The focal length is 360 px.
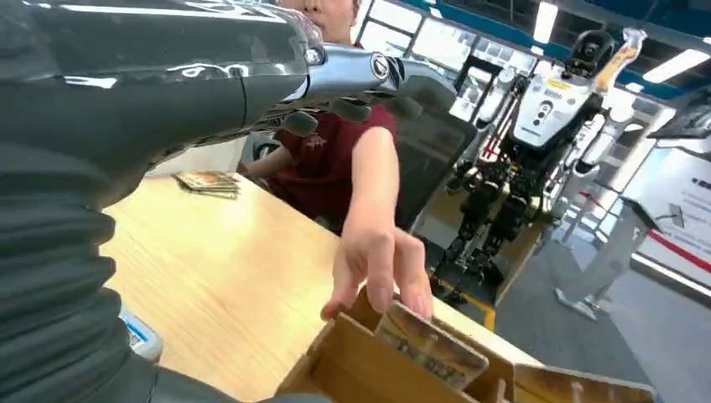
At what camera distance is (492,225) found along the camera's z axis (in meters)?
1.985

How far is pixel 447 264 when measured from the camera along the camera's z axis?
2201mm

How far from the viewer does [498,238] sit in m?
1.979

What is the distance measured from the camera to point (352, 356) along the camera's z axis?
0.735 feet

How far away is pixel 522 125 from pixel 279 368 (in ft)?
5.655

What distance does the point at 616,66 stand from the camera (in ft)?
5.082

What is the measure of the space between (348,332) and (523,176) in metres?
1.830

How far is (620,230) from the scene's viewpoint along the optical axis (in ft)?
8.956

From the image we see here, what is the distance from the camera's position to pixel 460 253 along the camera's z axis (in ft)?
7.063

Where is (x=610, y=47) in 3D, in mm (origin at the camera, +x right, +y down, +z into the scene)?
(1133, -710, 1610)

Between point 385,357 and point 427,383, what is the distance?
2.7 cm

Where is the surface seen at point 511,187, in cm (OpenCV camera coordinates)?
(78.0, -8.5, 186.5)

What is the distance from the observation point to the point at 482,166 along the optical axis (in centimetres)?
197.4

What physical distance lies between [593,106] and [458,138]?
1.037 metres

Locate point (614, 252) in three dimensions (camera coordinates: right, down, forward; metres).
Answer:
(1.960, 0.372, 2.746)

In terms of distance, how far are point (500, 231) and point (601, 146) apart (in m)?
0.627

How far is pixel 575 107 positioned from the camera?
161.7 cm
